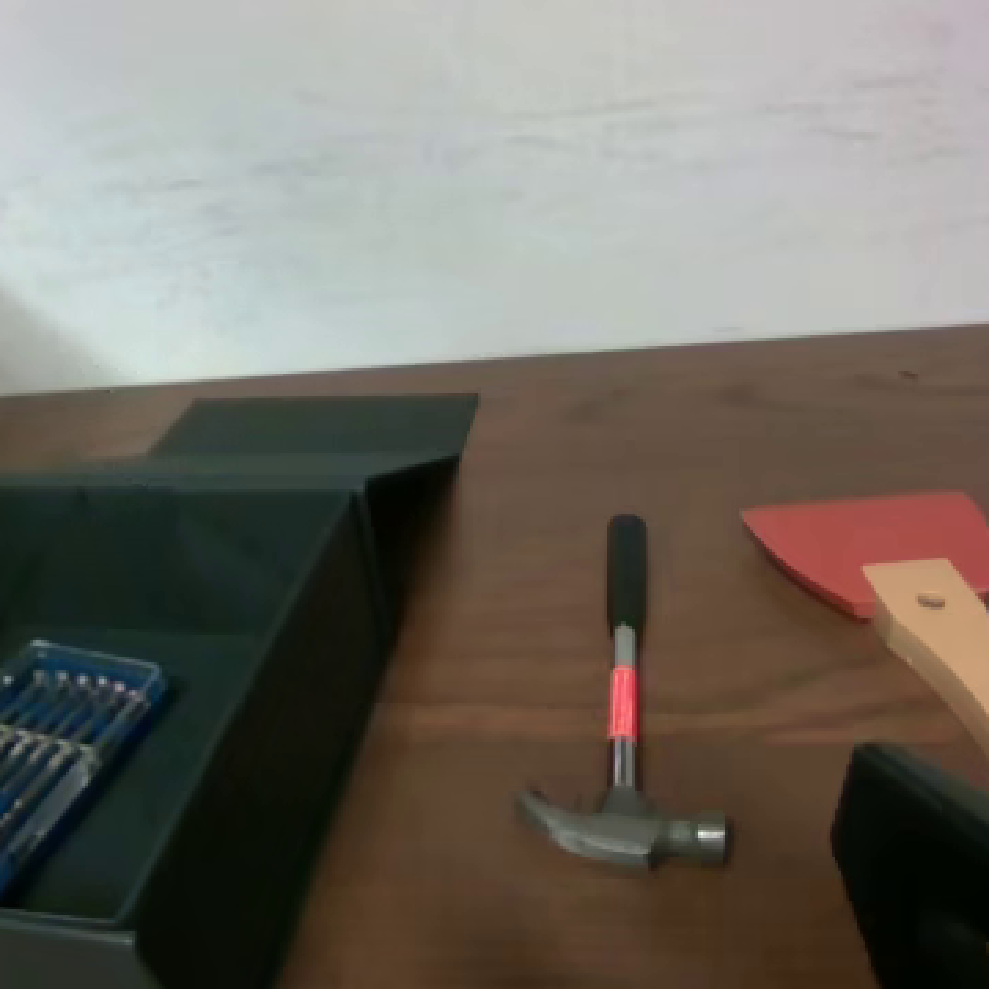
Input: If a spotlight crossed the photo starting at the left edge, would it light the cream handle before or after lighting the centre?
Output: after
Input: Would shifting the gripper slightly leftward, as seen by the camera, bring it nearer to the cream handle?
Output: no
